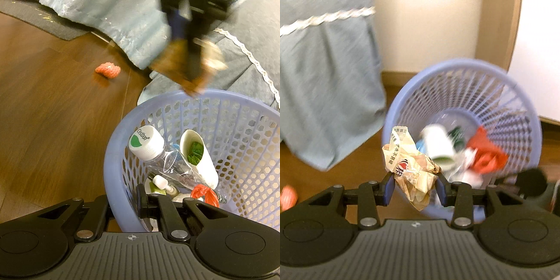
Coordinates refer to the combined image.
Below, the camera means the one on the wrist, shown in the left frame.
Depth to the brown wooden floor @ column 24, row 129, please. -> 18.3 cm.
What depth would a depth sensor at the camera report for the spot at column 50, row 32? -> 39.5 cm.
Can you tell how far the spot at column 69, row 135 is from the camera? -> 23.5 cm.
